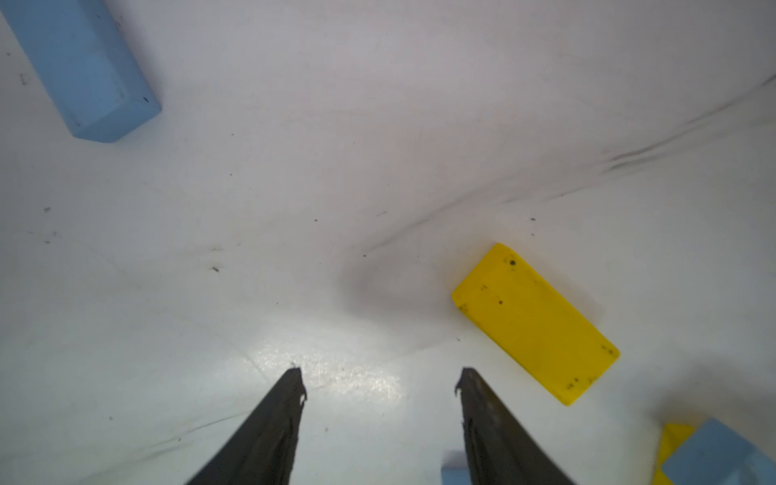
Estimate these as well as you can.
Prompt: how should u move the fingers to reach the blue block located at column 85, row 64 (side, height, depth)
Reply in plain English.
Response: Reaching the blue block located at column 85, row 64 means the fingers travel 109 mm to the left, 95 mm up and 51 mm forward.

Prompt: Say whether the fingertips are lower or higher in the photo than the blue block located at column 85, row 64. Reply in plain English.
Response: In the photo, the fingertips appear lower than the blue block located at column 85, row 64.

